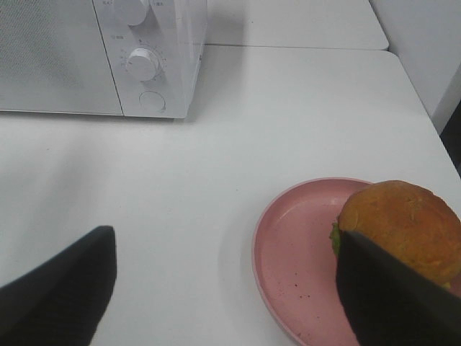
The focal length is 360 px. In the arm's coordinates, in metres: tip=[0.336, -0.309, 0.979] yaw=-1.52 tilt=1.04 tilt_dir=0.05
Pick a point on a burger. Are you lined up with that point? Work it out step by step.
Burger: at (400, 220)
Going straight down, the gripper lands: below the image
Error right in the image ~ 0.144 m
Error up in the image ~ 0.094 m
Image right, in the arm's axes = (cos(yaw), sin(yaw)) = (cos(-1.52), sin(-1.52)) = (0.051, -0.999)
Image up, in the arm's axes = (-sin(yaw), cos(yaw)) = (0.999, 0.051)
Move = error right * image right + error up * image up = 0.144 * (0.051, -0.999) + 0.094 * (0.999, 0.051) = (0.101, -0.139) m
New position = tip + move = (0.336, -0.309) + (0.101, -0.139) = (0.437, -0.448) m
Distance to move = sqrt(0.101**2 + (-0.139)**2) = 0.172 m
Lined up (within 0.02 m)? 0.172 >= 0.02, so no
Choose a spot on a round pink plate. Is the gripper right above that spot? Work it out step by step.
Round pink plate: at (295, 249)
Going straight down, the gripper lands: below the image
Error right in the image ~ 0.078 m
Error up in the image ~ 0.114 m
Image right, in the arm's axes = (cos(yaw), sin(yaw)) = (cos(-1.52), sin(-1.52)) = (0.051, -0.999)
Image up, in the arm's axes = (-sin(yaw), cos(yaw)) = (0.999, 0.051)
Move = error right * image right + error up * image up = 0.078 * (0.051, -0.999) + 0.114 * (0.999, 0.051) = (0.118, -0.072) m
New position = tip + move = (0.336, -0.309) + (0.118, -0.072) = (0.454, -0.381) m
Distance to move = sqrt(0.118**2 + (-0.072)**2) = 0.138 m
Lined up (within 0.02 m)? 0.138 >= 0.02, so no
